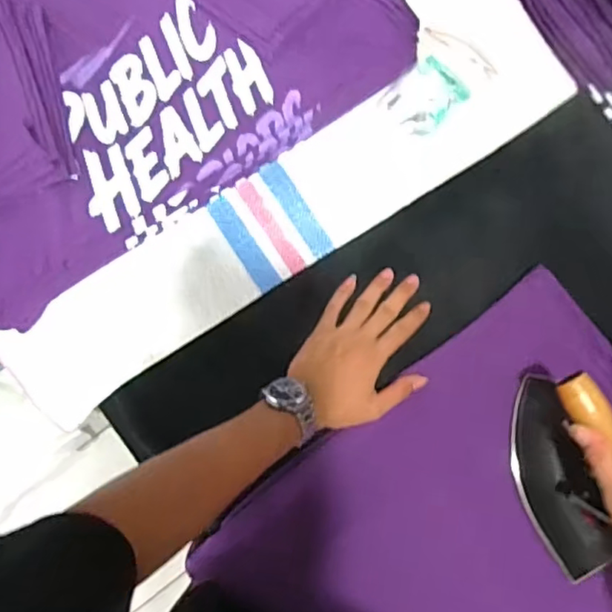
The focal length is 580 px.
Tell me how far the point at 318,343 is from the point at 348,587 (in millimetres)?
253

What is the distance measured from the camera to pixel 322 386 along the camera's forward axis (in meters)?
0.579

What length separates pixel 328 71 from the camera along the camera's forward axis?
0.600m

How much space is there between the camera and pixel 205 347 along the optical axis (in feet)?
2.046

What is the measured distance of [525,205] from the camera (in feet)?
1.967

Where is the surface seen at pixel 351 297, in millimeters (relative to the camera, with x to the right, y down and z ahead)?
(51, -7, 617)

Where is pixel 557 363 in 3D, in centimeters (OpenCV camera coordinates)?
(26.4, 6.1, 58.4)

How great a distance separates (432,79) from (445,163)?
0.097m

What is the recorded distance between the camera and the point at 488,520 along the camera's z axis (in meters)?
0.582

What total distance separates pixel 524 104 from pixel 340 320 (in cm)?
31.5

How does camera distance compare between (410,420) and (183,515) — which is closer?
(183,515)

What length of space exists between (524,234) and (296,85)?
279mm

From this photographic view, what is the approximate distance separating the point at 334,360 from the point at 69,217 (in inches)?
11.56

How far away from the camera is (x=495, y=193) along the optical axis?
60.6 cm

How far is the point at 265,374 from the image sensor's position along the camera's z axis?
0.623 meters

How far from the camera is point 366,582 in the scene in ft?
1.919

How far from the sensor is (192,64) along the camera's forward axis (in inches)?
24.23

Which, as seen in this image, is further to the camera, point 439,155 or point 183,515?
point 439,155

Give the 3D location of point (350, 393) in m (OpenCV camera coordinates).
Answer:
(0.047, 0.089, 0.577)

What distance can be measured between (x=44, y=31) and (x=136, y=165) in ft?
0.510
